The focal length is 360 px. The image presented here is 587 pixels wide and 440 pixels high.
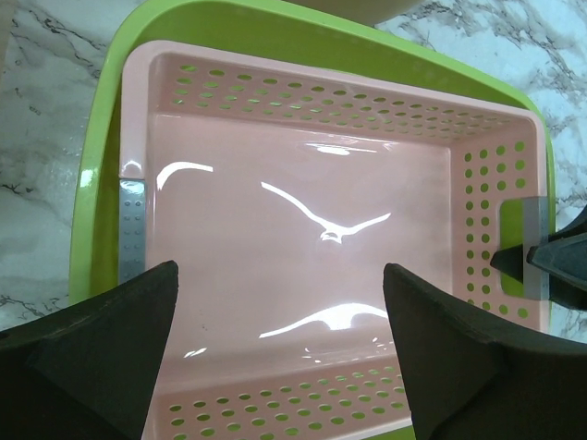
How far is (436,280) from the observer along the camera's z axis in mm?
351

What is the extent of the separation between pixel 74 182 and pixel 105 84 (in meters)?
0.09

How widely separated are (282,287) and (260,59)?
0.17 metres

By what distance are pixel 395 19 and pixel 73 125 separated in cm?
28.8

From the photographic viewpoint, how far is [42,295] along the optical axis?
0.714 ft

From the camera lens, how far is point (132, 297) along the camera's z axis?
4.25 inches

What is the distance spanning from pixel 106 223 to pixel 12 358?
0.12 m

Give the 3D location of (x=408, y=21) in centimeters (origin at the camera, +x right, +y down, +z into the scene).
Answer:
(10.9, -18.9, 34.5)

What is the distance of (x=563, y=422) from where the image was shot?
0.05m

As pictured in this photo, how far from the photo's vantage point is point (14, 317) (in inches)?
8.33

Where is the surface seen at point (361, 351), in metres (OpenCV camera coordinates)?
(0.060, 0.115, 0.312)

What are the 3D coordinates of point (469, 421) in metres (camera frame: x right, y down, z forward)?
(0.038, 0.043, 0.076)

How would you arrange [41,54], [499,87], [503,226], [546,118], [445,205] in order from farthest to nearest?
[546,118]
[445,205]
[503,226]
[499,87]
[41,54]

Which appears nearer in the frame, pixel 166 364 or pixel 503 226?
pixel 166 364

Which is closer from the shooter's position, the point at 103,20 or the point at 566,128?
the point at 103,20

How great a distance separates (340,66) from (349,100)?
0.088 feet

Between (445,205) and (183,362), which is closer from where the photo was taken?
(183,362)

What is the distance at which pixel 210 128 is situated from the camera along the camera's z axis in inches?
10.06

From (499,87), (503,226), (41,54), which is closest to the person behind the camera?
(41,54)

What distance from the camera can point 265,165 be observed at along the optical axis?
0.900 feet

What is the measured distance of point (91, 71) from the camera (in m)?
0.23

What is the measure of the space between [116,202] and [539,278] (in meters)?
0.29

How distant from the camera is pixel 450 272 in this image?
14.19 inches
